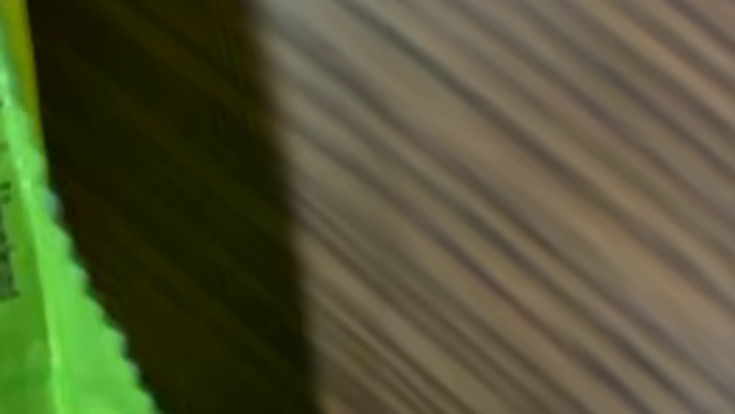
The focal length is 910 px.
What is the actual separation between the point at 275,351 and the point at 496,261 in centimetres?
2.4

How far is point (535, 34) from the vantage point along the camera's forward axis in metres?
0.084

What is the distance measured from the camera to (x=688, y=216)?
8.4 cm

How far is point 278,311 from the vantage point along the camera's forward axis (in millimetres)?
91

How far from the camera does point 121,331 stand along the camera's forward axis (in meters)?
0.094

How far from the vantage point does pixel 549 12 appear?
83 mm

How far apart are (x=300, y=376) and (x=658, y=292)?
34 millimetres

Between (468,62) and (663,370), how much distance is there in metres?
0.033

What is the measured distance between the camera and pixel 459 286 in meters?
0.088

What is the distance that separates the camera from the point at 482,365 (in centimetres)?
8.9

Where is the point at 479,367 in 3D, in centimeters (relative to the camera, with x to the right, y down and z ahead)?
(1.0, 1.5, 8.9)

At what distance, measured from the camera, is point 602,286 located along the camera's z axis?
86 mm

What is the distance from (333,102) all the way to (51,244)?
3.4 cm

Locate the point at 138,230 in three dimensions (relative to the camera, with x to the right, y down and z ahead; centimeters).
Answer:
(-2.4, 0.2, 9.3)

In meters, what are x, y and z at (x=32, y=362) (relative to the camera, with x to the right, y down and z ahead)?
(-0.039, 0.018, 0.101)

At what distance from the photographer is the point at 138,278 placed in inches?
3.68

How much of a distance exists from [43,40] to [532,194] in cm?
5.1
